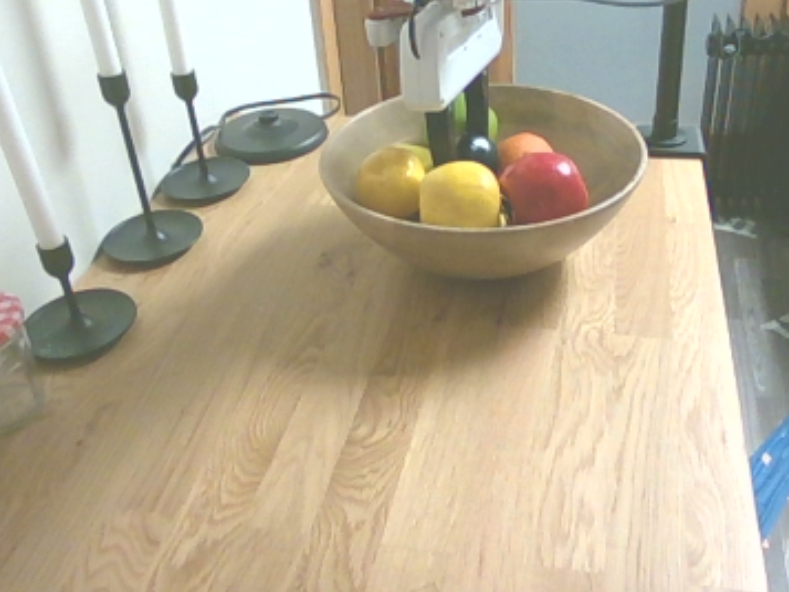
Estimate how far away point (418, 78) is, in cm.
72.3
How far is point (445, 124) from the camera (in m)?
0.777
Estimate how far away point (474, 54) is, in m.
0.801
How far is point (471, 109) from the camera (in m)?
0.872
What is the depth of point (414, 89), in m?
0.728
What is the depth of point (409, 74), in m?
0.724
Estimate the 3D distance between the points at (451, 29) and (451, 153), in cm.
11.5
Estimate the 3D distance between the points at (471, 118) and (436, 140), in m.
0.098
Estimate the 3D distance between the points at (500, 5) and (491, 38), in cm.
3.8
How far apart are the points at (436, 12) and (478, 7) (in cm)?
5.4
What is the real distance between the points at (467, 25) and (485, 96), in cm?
9.7
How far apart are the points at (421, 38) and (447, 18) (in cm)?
3.6
